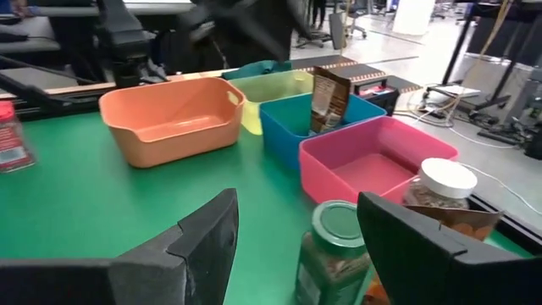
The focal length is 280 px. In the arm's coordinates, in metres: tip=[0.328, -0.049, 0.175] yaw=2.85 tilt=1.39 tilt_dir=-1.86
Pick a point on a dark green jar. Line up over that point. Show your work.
Dark green jar: at (333, 253)
Where the gripper would land: below the image
Offset right in the image ≈ 0.030 m
Offset up in the image ≈ 0.041 m
Image right, in the arm's axes = (cos(yaw), sin(yaw)) = (cos(2.85), sin(2.85)) = (-0.958, 0.287)
Image up, in the arm's axes = (-sin(yaw), cos(yaw)) = (-0.287, -0.958)
Move = offset right × image right + offset up × image up = 0.030 × (-0.958, 0.287) + 0.041 × (-0.287, -0.958) = (-0.041, -0.031) m
New position = tip + move = (0.328, -0.049) + (-0.041, -0.031) = (0.287, -0.080) m
Length of the move = √((-0.041)² + (-0.031)²) = 0.051 m
Lined up before the move (within 0.02 m)? 0.051 ≥ 0.02, so no
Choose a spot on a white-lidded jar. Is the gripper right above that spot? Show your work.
White-lidded jar: at (441, 188)
Where the gripper would land: below the image
Offset right in the image ≈ 0.135 m
Offset up in the image ≈ 0.106 m
Image right, in the arm's axes = (cos(yaw), sin(yaw)) = (cos(2.85), sin(2.85)) = (-0.958, 0.287)
Image up, in the arm's axes = (-sin(yaw), cos(yaw)) = (-0.287, -0.958)
Move = offset right × image right + offset up × image up = 0.135 × (-0.958, 0.287) + 0.106 × (-0.287, -0.958) = (-0.160, -0.063) m
New position = tip + move = (0.328, -0.049) + (-0.160, -0.063) = (0.168, -0.112) m
Length of the move = √((-0.160)² + (-0.063)²) = 0.172 m
Lined up (within 0.02 m)? 0.172 ≥ 0.02, so no
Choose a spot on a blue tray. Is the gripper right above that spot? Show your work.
Blue tray: at (291, 119)
Where the gripper would land: below the image
Offset right in the image ≈ 0.019 m
Offset up in the image ≈ 0.373 m
Image right, in the arm's axes = (cos(yaw), sin(yaw)) = (cos(2.85), sin(2.85)) = (-0.958, 0.287)
Image up, in the arm's axes = (-sin(yaw), cos(yaw)) = (-0.287, -0.958)
Move = offset right × image right + offset up × image up = 0.019 × (-0.958, 0.287) + 0.373 × (-0.287, -0.958) = (-0.125, -0.352) m
New position = tip + move = (0.328, -0.049) + (-0.125, -0.352) = (0.203, -0.401) m
Length of the move = √((-0.125)² + (-0.352)²) = 0.374 m
Lined up (within 0.02 m)? 0.374 ≥ 0.02, so no
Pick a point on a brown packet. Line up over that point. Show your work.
Brown packet: at (329, 100)
Where the gripper would land: below the image
Offset right in the image ≈ 0.075 m
Offset up in the image ≈ 0.338 m
Image right, in the arm's axes = (cos(yaw), sin(yaw)) = (cos(2.85), sin(2.85)) = (-0.958, 0.287)
Image up, in the arm's axes = (-sin(yaw), cos(yaw)) = (-0.287, -0.958)
Move = offset right × image right + offset up × image up = 0.075 × (-0.958, 0.287) + 0.338 × (-0.287, -0.958) = (-0.169, -0.302) m
New position = tip + move = (0.328, -0.049) + (-0.169, -0.302) = (0.159, -0.351) m
Length of the move = √((-0.169)² + (-0.302)²) = 0.346 m
Lined up before the move (within 0.02 m)? 0.346 ≥ 0.02, so no
